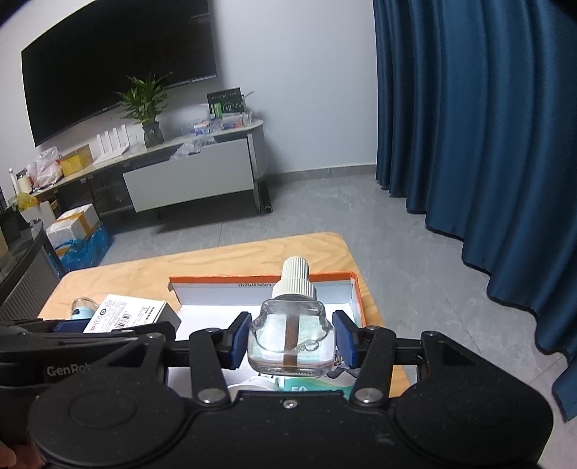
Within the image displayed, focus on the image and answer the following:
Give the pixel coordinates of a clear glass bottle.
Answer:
[290, 339]

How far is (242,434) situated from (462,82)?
1.097m

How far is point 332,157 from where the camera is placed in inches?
62.38

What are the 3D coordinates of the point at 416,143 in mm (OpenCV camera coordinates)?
(562, -497, 1043)

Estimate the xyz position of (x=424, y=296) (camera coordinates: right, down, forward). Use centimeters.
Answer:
(44.2, 13.8, 80.7)

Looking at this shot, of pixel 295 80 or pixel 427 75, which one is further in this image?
pixel 295 80

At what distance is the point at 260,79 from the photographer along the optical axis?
125.2 centimetres

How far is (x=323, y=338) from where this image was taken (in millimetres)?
115

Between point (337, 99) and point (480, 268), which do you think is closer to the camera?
point (480, 268)

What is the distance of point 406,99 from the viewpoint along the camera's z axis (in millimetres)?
1056

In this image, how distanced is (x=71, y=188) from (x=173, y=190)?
696 mm

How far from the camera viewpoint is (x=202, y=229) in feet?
4.206

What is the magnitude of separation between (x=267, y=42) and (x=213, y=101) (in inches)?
17.85

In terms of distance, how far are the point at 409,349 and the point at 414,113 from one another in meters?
1.249

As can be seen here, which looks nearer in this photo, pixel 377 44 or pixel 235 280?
pixel 235 280

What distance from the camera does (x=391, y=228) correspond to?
1151mm

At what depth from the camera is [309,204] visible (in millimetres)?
1388

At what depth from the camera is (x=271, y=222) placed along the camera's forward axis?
1.272m
